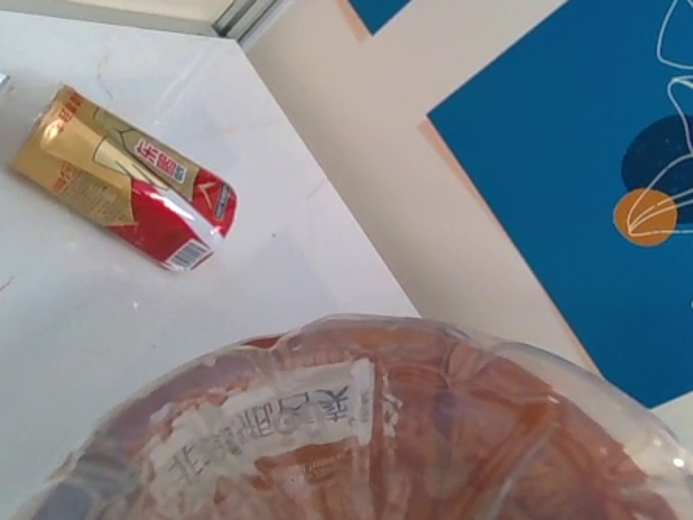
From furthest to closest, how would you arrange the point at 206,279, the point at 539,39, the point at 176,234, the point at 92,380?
the point at 539,39 > the point at 206,279 > the point at 176,234 > the point at 92,380

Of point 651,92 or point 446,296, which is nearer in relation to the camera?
point 651,92

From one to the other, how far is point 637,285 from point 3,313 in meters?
0.58

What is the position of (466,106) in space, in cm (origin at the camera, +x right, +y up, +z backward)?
(13.4, 17.1, -67.8)

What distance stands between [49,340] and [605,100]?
0.55 metres

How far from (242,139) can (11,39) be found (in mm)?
220

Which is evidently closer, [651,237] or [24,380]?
[24,380]

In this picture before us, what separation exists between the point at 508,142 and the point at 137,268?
0.42 meters

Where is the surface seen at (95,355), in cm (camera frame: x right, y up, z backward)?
(-15.4, -5.9, -38.4)

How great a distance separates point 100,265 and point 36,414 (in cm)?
11.6

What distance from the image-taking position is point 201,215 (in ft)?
1.41

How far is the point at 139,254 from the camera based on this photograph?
0.45m

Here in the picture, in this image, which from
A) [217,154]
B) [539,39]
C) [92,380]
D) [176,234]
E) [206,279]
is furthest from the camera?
[539,39]

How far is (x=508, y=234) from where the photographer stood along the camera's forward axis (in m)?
0.69

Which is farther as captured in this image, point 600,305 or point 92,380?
point 600,305

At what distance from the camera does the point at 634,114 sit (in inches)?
23.76

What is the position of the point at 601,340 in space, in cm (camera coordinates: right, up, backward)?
(28.5, -9.0, -66.8)

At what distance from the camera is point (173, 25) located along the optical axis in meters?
0.68

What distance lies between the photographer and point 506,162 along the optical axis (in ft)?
2.21

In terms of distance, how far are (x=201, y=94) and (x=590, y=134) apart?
0.40m

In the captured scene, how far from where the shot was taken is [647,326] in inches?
25.31

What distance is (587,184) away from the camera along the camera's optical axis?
63.9 cm

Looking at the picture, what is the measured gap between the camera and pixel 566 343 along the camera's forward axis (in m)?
0.69
